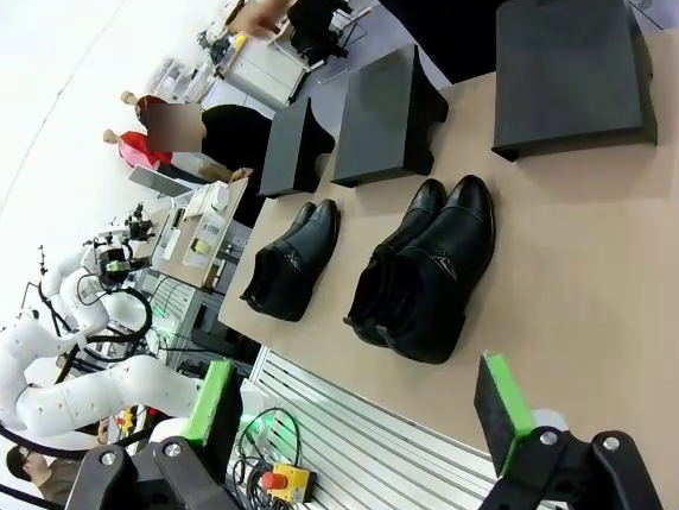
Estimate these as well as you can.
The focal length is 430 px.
Depth estimate for the metal rail at (x=353, y=435), please.
1: 80 centimetres
2: 40 centimetres
1
Quick sanity check: point (x=531, y=178) more than 100 centimetres out from the camera?
1: Yes
2: No
2
Give the 3D distance separating point (x=189, y=43) and the metal rail at (x=353, y=435).
1: 279 centimetres
2: 538 centimetres
3: 1037 centimetres
2
For this image, determine the depth of point (x=39, y=208).
1: 408 centimetres
2: 818 centimetres
3: 1637 centimetres
4: 3278 centimetres
1
what is distance of point (x=672, y=212) to the camera
1: 56 centimetres
2: 36 centimetres
3: 88 centimetres
2
Find the depth of point (x=261, y=448).
1: 213 centimetres
2: 100 centimetres
3: 47 centimetres
2
